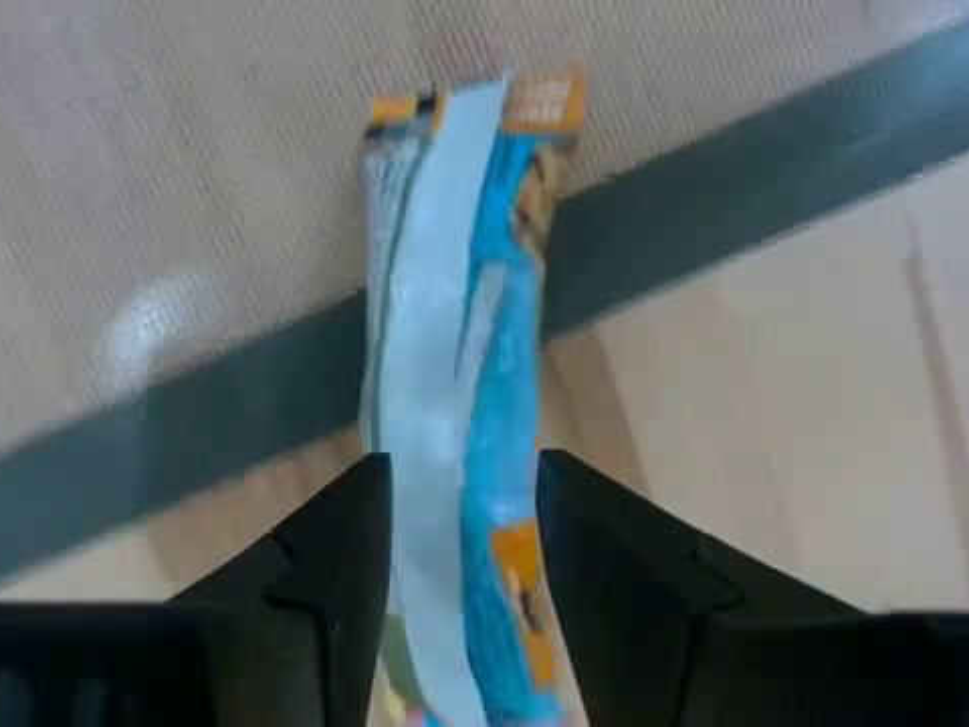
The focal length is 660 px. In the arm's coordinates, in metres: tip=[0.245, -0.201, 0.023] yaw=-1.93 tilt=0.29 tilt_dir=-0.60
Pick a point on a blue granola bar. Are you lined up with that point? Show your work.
Blue granola bar: pixel (465, 384)
Where the gripper would land: (461, 468)
Error right in the image ≈ 0.001 m
Error up in the image ≈ 0.015 m
Image right, in the arm's axes = (cos(yaw), sin(yaw)) = (cos(-1.93), sin(-1.93)) = (-0.352, -0.936)
Image up, in the arm's axes = (-sin(yaw), cos(yaw)) = (0.936, -0.352)
Move = error right × image right + error up × image up = 0.001 × (-0.352, -0.936) + 0.015 × (0.936, -0.352) = (0.014, -0.006) m
New position = tip + move = (0.245, -0.201) + (0.014, -0.006) = (0.259, -0.207) m
Distance to move = √(0.014² + (-0.006)²) = 0.015 m
Lined up (within 0.02 m)? 0.015 < 0.02, so yes
